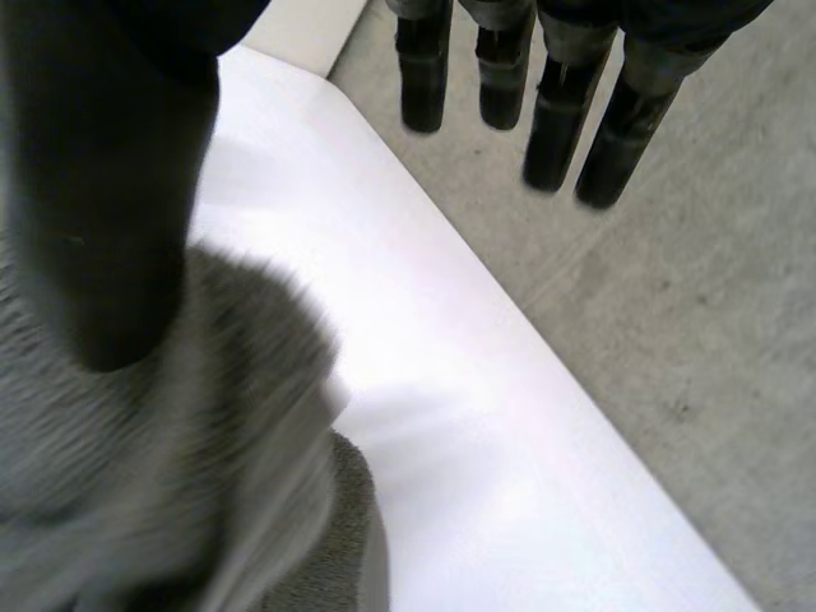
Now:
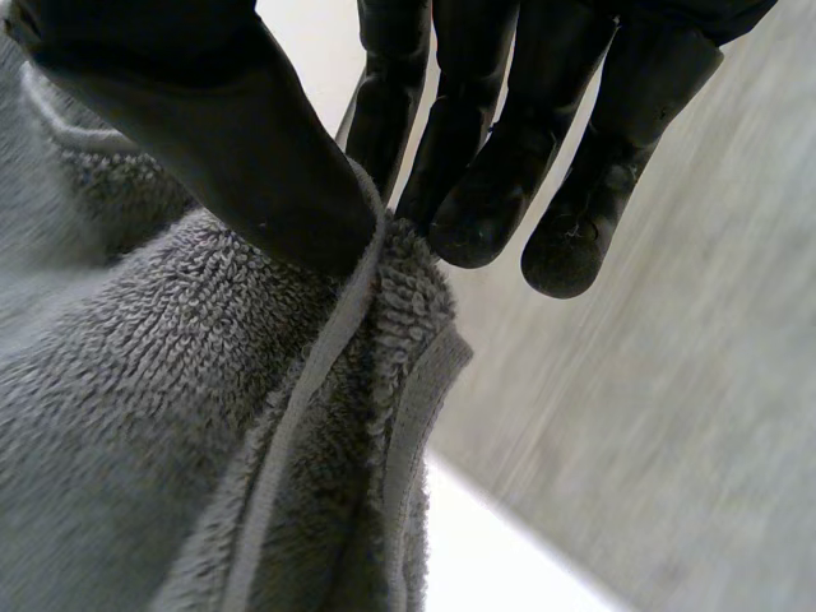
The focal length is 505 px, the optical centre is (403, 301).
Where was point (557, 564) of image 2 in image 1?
[563, 375]
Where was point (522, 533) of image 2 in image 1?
[537, 340]
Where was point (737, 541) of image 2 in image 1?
[762, 398]
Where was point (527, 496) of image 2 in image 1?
[554, 308]
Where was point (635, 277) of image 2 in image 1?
[774, 81]
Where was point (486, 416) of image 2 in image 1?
[537, 219]
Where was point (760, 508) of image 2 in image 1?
[806, 372]
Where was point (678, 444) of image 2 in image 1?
[741, 288]
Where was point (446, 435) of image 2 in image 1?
[490, 231]
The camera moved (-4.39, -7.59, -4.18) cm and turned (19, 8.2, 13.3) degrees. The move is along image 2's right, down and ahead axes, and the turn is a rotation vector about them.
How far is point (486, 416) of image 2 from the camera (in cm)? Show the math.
In image 1: (537, 219)
Lens distortion: small
Corrected for the turn = (537, 219) rotated by (-19, -8.2, -13.3) degrees = (459, 367)
Disparity in y = 367 − 416 = -49 px
Pixels from centre = 367 − 301 = 66 px
Depth = (focal length × move down − pixels from centre × move ahead) / disparity = (505 × (-7.59) − 66 × (-4.18)) / (-49) = (-3832.95 − (-275.88)) / (-49) = -3557.07 / (-49) = 72.6 cm
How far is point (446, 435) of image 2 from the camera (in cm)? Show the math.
In image 1: (490, 231)
Lens distortion: small
Corrected for the turn = (490, 231) rotated by (-19, -8.2, -13.3) degrees = (418, 389)
Disparity in y = 389 − 435 = -46 px
Pixels from centre = 389 − 301 = 88 px
Depth = (focal length × move down − pixels from centre × move ahead) / disparity = (505 × (-7.59) − 88 × (-4.18)) / (-46) = (-3832.95 − (-367.84)) / (-46) = -3465.11 / (-46) = 75.3 cm
